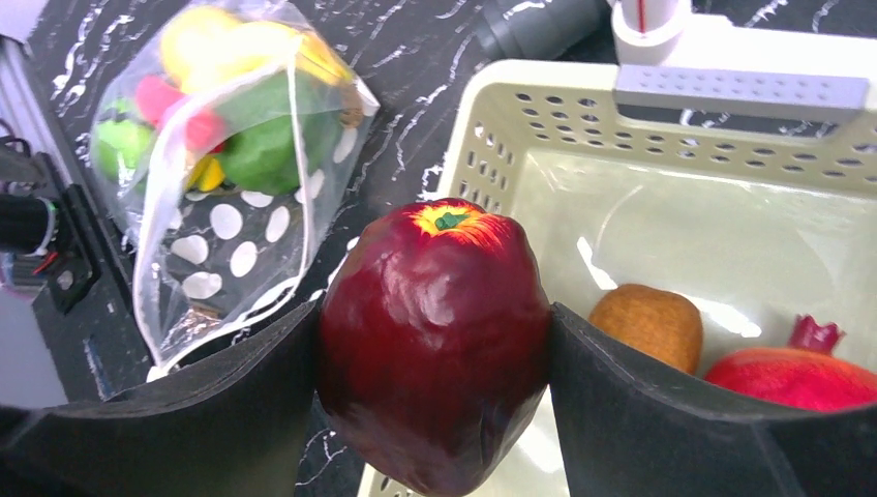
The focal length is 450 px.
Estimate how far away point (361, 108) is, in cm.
30.0
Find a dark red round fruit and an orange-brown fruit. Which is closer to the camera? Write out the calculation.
Dark red round fruit: pixel (434, 343), depth ≈ 10.5 cm
Orange-brown fruit: pixel (645, 324), depth ≈ 20.0 cm
Compare the depths: 10.5 < 20.0
Closer: dark red round fruit
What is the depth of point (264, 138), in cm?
29.8
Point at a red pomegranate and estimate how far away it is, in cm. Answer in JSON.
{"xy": [796, 374], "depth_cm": 16.1}
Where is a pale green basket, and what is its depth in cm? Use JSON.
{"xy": [518, 155], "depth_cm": 26.6}
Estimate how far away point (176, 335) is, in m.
0.310
